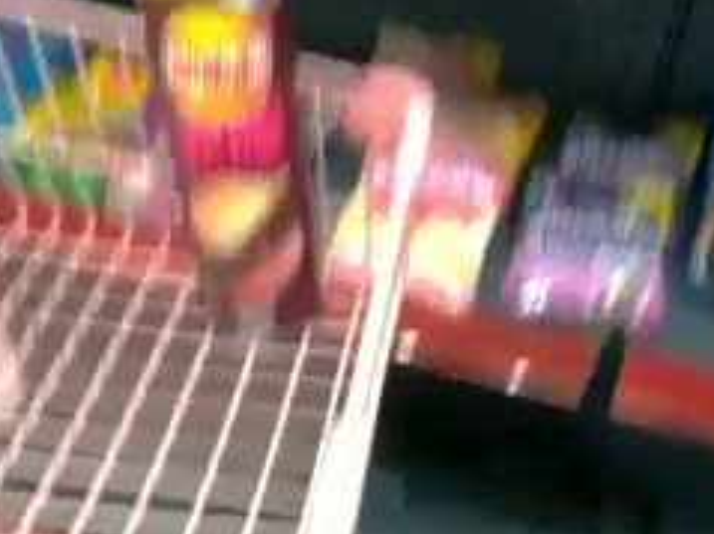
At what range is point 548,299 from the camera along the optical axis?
68.6 centimetres

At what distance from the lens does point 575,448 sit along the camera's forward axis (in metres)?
1.055

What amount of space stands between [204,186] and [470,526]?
64.9cm

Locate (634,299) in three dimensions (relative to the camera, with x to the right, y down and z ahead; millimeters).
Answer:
(190, 24, 688)

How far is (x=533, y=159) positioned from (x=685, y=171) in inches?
4.65

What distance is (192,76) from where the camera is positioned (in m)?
0.413

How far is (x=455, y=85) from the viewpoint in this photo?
2.979 feet

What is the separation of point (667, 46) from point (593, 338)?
0.999 ft

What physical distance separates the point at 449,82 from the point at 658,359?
35.2cm

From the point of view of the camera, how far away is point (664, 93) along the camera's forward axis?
868mm

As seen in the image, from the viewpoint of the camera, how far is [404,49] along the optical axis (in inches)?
35.57

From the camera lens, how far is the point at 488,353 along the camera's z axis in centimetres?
69.1

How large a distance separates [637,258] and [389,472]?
41.4 cm

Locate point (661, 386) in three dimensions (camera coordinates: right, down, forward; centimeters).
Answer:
(20.4, 8.1, 67.1)

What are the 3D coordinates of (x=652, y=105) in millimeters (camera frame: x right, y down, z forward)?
(257, -140, 876)

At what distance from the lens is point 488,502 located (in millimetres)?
1012

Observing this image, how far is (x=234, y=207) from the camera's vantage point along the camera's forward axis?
0.456m
